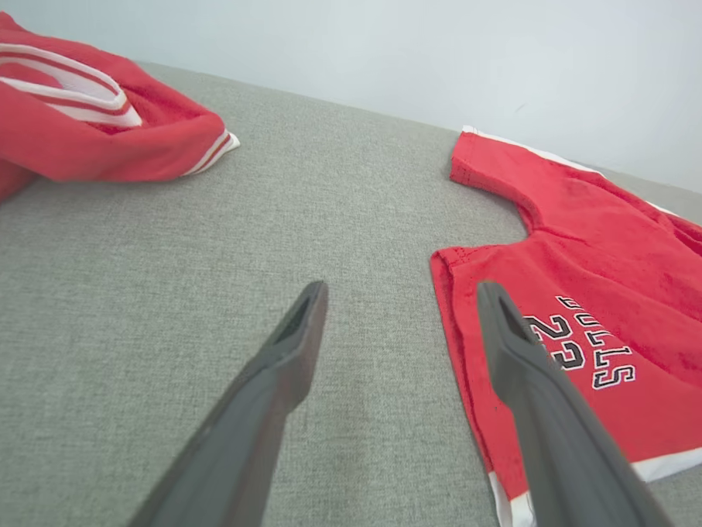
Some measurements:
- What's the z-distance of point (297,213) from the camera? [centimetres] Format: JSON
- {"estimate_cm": 23.6}
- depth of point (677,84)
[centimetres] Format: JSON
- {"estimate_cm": 52.5}
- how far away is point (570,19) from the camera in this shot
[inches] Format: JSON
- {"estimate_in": 18.3}
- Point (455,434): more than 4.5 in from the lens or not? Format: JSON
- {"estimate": true}
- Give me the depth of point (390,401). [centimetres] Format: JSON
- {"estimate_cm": 17.1}
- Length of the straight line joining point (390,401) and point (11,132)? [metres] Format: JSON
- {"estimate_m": 0.197}
